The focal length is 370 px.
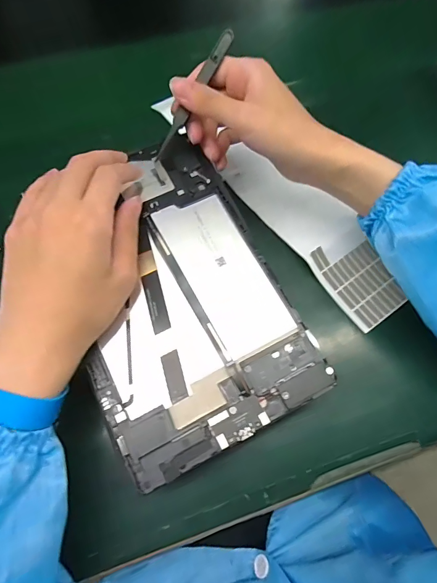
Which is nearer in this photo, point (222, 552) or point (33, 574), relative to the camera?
point (33, 574)

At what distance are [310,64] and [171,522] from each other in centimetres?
60.5

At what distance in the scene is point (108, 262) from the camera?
241mm

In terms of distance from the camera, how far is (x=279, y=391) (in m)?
0.255

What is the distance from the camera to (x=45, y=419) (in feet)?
0.735

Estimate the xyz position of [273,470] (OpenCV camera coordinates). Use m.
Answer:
(0.042, 0.137, 0.285)

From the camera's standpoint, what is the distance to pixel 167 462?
0.784 ft

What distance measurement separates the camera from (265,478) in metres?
0.284

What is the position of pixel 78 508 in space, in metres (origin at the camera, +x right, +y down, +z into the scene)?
(-0.100, 0.155, 0.268)

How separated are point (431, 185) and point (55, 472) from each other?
316 millimetres

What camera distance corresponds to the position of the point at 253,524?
0.421m

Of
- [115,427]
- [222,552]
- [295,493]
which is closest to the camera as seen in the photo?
[115,427]

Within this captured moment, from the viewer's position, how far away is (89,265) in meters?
0.230

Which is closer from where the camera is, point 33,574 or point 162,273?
point 33,574

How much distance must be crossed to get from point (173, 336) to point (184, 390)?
0.039 metres

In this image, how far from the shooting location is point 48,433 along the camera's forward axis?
229mm

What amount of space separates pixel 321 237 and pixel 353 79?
1.039 feet

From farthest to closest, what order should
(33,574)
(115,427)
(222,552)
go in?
1. (222,552)
2. (115,427)
3. (33,574)

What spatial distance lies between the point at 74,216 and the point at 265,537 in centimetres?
38.3

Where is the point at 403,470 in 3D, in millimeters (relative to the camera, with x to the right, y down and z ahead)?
(582, 565, 1180)

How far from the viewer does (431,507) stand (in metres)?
1.147

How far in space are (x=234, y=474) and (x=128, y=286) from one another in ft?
0.539

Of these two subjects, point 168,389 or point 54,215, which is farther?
point 168,389
